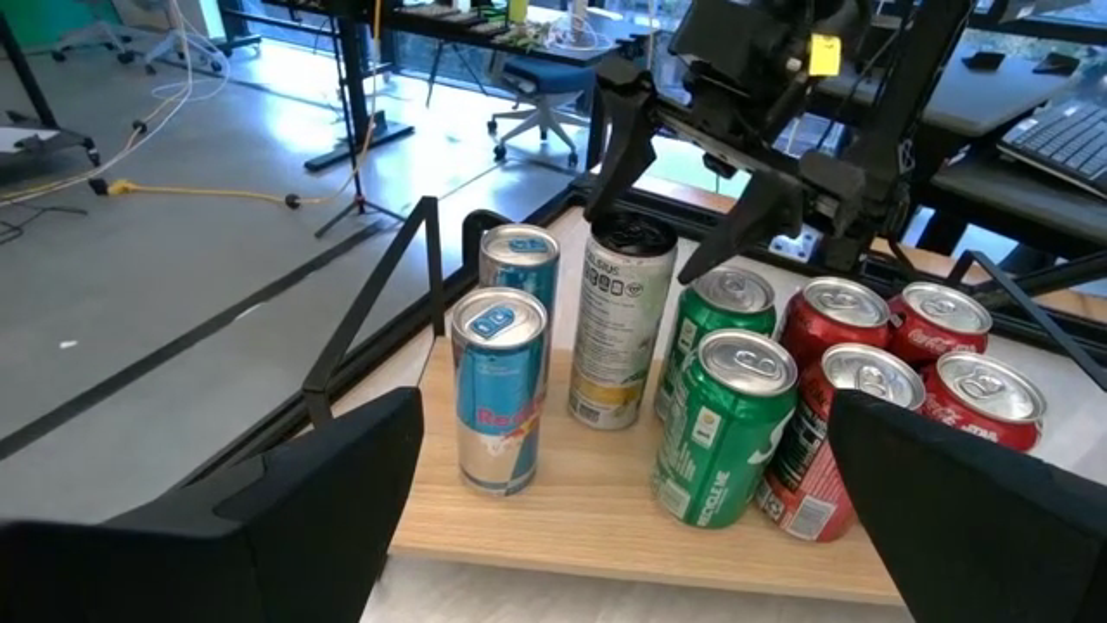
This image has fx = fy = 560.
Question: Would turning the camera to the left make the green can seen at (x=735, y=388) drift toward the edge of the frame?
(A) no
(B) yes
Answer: (B) yes

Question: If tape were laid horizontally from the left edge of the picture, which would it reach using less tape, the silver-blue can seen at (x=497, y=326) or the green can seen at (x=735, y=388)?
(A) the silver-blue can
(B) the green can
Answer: (A) the silver-blue can

